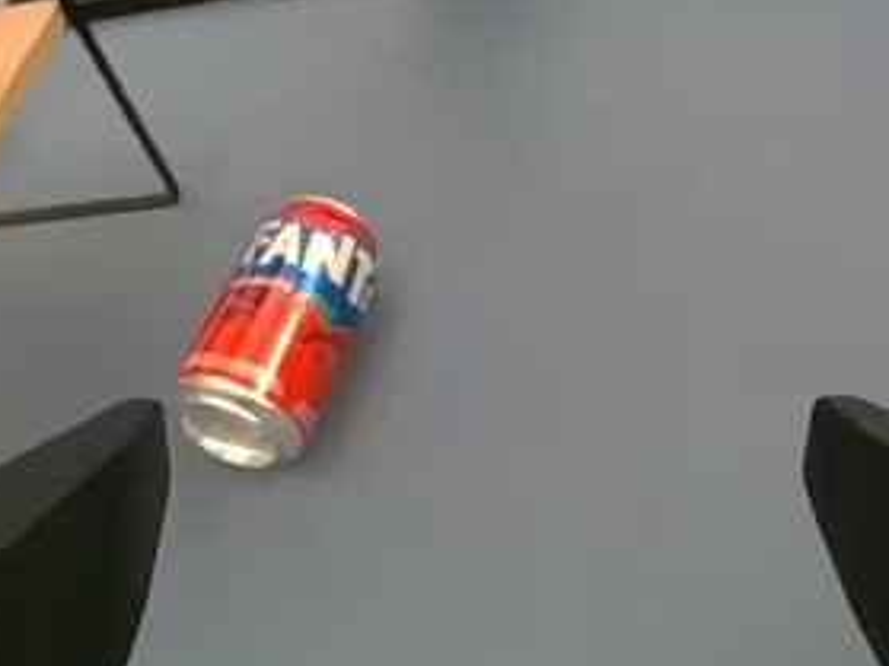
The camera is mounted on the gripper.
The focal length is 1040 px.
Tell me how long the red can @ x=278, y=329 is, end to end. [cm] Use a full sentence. Measured along its longest side, the red can @ x=278, y=329 is about 13.1 centimetres.
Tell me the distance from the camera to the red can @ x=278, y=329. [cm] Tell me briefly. The red can @ x=278, y=329 sits 44.7 centimetres from the camera.
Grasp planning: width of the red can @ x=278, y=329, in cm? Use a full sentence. The real-world width of the red can @ x=278, y=329 is close to 5.9 centimetres.
